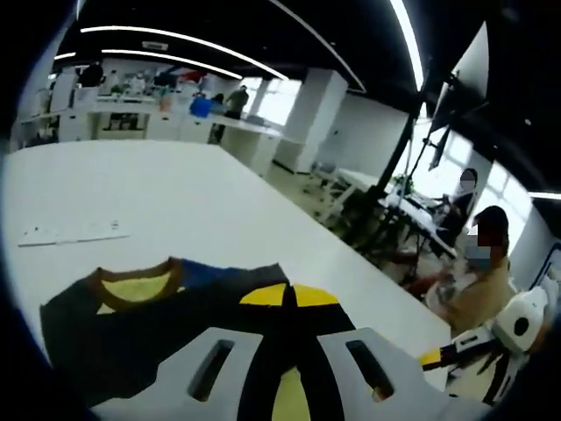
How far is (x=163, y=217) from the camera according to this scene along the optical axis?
0.29m

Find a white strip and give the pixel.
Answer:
(74, 232)

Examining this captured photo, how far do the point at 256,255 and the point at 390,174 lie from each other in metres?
0.51

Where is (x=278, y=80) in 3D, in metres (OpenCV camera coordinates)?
(-0.294, -3.812, 4.667)

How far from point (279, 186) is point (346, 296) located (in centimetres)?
281.5

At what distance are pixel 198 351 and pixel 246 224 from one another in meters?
0.35

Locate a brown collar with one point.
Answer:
(131,282)

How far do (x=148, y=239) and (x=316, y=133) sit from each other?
413.4 centimetres

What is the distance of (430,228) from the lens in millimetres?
420

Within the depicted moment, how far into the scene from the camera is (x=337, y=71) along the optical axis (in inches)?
134.97

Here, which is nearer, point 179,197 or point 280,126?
point 179,197

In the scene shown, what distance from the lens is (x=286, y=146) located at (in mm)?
3965

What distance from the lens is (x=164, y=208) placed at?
31.4 cm

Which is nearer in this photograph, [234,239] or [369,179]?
[234,239]

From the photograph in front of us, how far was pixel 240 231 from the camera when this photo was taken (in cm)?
35.7

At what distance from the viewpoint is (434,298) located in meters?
0.53

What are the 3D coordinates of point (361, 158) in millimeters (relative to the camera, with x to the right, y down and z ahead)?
(1729, -1146, 4044)

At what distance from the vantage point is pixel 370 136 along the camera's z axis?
3891 mm
